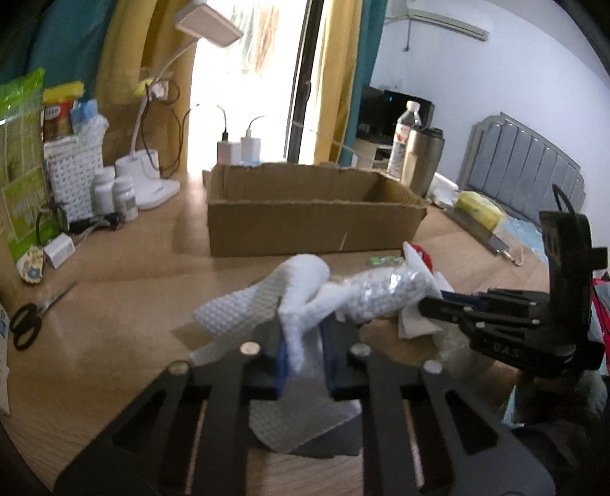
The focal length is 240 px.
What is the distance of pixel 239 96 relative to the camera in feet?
4.78

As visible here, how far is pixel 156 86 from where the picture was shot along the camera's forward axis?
0.31 m

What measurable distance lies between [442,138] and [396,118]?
157.1 centimetres

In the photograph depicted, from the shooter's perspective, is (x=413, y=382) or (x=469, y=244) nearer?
(x=413, y=382)

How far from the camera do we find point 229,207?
201mm

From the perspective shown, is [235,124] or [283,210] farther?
[235,124]

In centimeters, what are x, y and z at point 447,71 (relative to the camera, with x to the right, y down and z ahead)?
(131.9, -160.3, 138.0)

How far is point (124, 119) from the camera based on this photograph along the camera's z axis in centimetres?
27.3

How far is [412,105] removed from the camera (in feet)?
1.57

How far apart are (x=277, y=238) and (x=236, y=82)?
1715mm

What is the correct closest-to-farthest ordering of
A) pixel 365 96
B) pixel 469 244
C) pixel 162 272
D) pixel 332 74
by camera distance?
pixel 162 272 < pixel 469 244 < pixel 332 74 < pixel 365 96

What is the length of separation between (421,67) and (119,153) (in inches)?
94.12

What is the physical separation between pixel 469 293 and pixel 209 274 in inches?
12.11

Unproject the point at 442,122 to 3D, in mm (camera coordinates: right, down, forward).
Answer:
(1284, -1145, 1649)

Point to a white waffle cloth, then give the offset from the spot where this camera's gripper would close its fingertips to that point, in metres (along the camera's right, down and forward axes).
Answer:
[263,301], offset (-0.024, -0.002, 0.007)

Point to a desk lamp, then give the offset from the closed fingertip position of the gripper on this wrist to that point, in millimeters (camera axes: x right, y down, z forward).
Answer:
(152, 183), offset (-264, -145, 206)

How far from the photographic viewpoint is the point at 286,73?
1414mm

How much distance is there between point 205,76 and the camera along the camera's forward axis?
4.263 ft

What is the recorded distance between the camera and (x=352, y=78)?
37.20 inches
